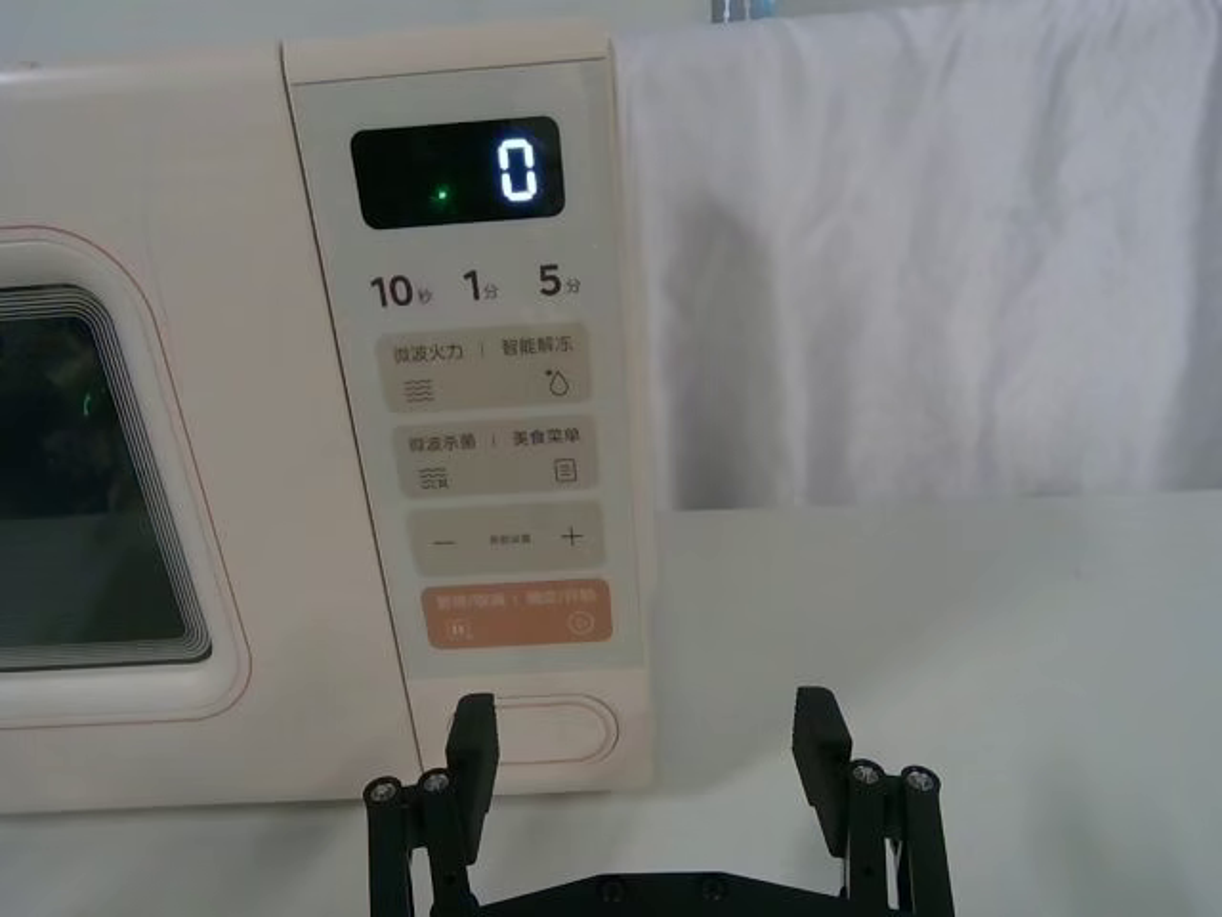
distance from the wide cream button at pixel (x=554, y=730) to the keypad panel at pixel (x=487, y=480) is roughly 93 mm
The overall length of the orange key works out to 58 mm.
